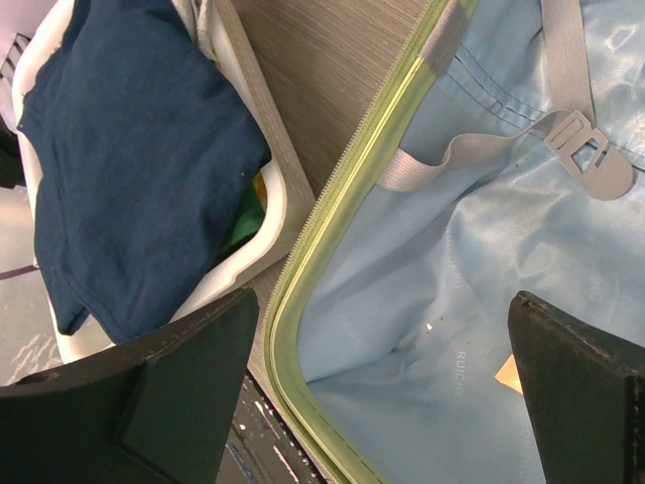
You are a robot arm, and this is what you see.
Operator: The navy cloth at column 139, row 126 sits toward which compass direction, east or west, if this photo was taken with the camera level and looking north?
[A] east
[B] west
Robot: B
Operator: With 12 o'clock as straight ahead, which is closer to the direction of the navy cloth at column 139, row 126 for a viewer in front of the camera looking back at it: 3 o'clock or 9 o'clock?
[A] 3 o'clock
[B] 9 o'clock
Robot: A
